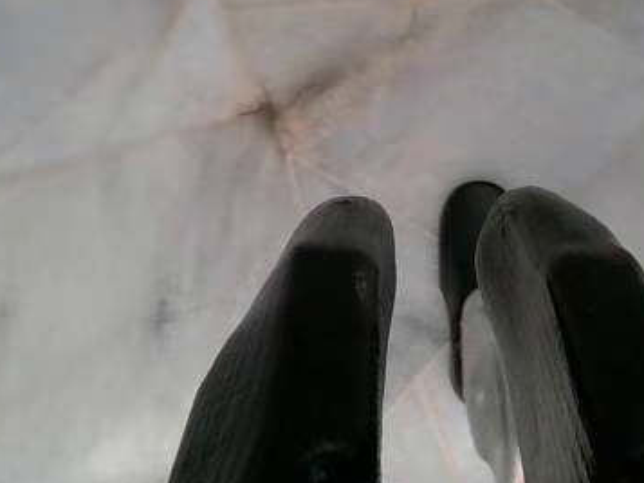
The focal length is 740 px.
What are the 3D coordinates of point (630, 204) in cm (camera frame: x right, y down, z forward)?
(27.7, -3.3, 63.8)

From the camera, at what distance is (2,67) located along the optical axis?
28.13 inches

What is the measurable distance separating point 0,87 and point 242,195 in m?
0.257

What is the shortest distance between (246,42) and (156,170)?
0.481ft

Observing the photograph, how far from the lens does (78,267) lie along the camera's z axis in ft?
2.362

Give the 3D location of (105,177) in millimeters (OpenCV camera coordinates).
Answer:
(-203, -62, 708)

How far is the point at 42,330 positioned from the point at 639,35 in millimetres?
618

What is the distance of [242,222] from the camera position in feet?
2.271

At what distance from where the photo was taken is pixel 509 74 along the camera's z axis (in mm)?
639

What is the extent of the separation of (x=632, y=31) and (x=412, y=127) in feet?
0.704

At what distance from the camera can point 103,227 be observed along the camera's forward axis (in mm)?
713

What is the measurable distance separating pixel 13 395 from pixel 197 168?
281mm

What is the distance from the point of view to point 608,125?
0.632 m

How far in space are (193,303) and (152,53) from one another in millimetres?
238

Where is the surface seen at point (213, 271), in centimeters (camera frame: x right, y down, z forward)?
(-9.9, 2.6, 70.1)

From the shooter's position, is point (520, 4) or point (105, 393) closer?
point (520, 4)

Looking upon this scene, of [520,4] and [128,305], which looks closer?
[520,4]

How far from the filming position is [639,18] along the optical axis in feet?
2.022

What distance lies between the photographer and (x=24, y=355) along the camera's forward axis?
73.6cm

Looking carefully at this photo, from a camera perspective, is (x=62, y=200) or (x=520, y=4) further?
(x=62, y=200)

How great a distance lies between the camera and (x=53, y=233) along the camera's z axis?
721mm
